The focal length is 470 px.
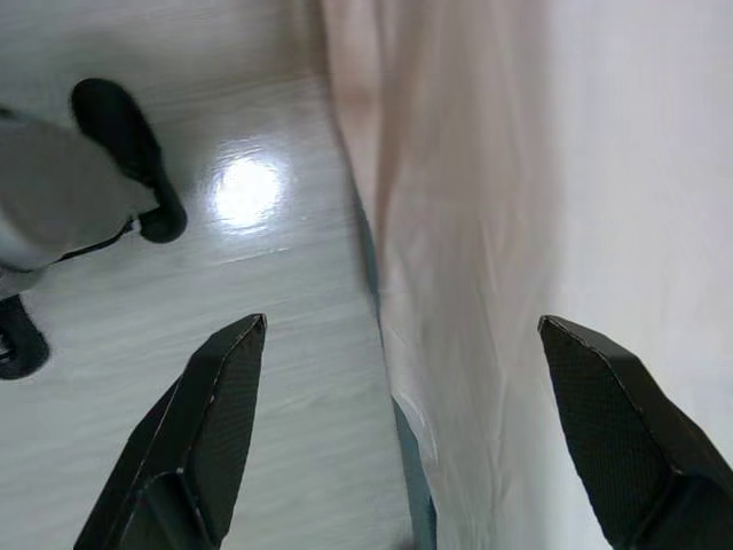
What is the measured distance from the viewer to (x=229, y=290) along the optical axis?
61.0cm

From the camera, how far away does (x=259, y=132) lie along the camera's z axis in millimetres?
548

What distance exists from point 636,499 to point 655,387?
0.060 feet

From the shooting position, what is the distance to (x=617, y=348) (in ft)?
0.287

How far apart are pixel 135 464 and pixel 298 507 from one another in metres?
0.838

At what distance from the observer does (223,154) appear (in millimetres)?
555

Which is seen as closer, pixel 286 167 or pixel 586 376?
pixel 586 376

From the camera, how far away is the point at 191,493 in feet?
0.227

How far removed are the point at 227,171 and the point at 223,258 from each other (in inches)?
4.38

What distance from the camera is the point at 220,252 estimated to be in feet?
1.950

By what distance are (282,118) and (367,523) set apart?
70.0 centimetres

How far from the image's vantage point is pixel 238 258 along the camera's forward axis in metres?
0.599

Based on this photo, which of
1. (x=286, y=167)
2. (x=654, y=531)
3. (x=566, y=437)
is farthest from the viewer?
(x=286, y=167)

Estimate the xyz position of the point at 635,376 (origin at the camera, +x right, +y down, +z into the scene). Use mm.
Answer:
(47, 19, 81)

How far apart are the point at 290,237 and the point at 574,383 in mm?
517

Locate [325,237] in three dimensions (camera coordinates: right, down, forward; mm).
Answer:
(-51, -39, 572)

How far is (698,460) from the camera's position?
6.7 centimetres

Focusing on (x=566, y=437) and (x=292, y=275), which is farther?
(x=292, y=275)

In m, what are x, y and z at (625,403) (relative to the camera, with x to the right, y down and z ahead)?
(0.044, 0.023, 0.078)

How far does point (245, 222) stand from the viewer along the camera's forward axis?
58.6 cm

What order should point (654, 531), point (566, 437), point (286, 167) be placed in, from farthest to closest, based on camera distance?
1. point (286, 167)
2. point (566, 437)
3. point (654, 531)

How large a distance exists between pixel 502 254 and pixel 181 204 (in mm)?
441

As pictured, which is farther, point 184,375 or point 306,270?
point 306,270
